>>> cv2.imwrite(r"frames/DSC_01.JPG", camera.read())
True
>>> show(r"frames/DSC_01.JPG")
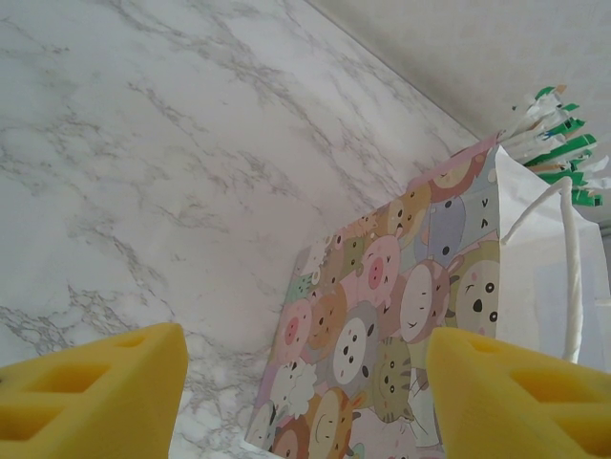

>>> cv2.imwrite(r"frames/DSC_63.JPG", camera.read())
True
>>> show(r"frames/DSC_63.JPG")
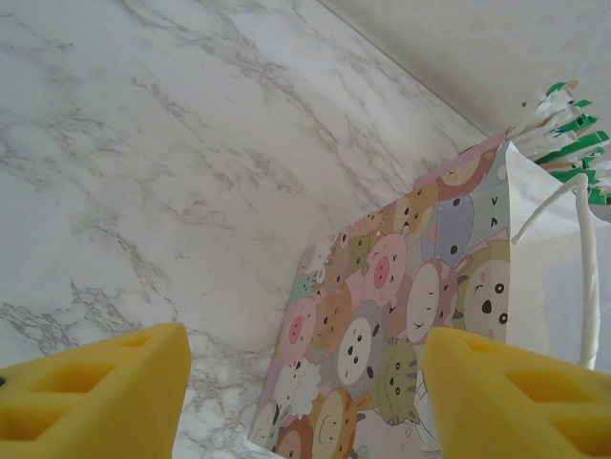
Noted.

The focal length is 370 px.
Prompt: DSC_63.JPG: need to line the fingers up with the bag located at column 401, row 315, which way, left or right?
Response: right

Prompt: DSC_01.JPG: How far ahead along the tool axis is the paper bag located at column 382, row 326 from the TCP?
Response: ~0.129 m

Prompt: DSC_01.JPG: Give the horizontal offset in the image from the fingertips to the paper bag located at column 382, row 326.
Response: right by 0.052 m

